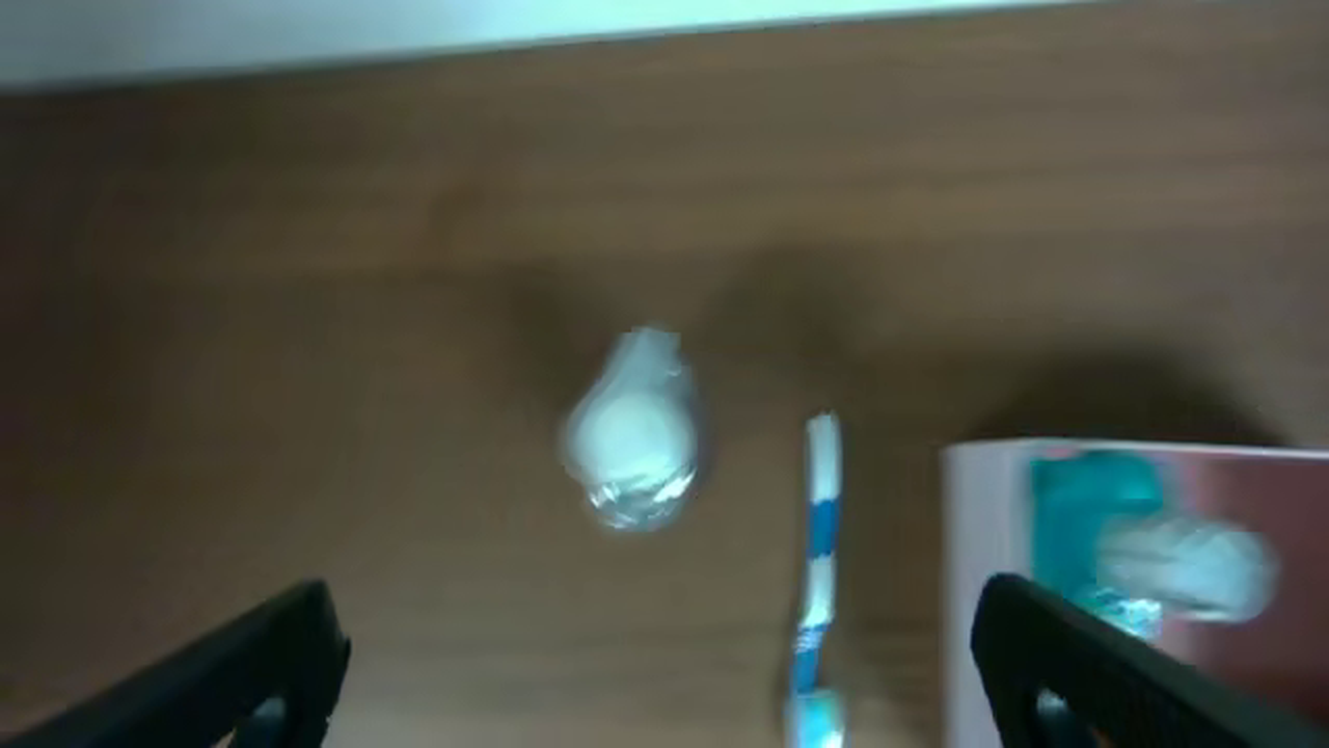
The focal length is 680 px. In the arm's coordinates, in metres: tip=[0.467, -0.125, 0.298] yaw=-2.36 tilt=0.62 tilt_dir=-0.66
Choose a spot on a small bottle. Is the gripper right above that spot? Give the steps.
Small bottle: at (630, 433)
Going straight down, the gripper lands at: (708, 517)
Gap right in the image ≈ -0.030 m
Gap up in the image ≈ 0.039 m
Image right, in the arm's axes = (cos(yaw), sin(yaw)) = (cos(-2.36), sin(-2.36)) = (-0.710, -0.704)
Image up, in the arm's axes = (-sin(yaw), cos(yaw)) = (0.704, -0.710)
Move = gap right × image right + gap up × image up = -0.030 × (-0.710, -0.704) + 0.039 × (0.704, -0.710) = (0.049, -0.007) m
Target = tip + move = (0.467, -0.125) + (0.049, -0.007) = (0.516, -0.132) m
Length of the move = √(0.049² + (-0.007)²) = 0.049 m
Lined up (within 0.02 m)? 0.049 ≥ 0.02, so no
